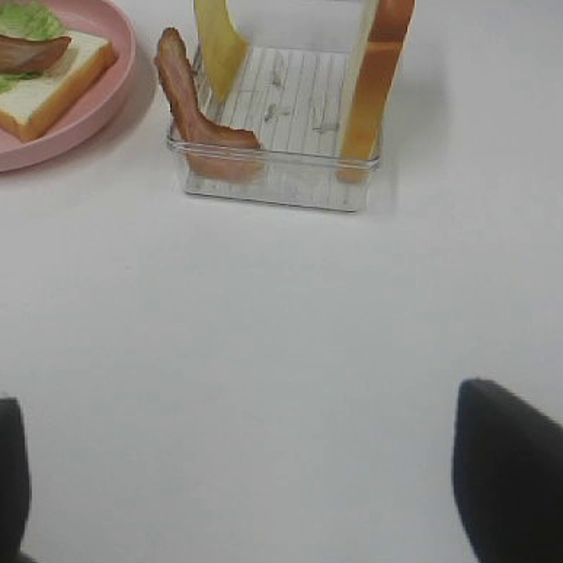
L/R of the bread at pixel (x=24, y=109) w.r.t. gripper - Left
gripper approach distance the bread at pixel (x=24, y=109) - 0.407 m
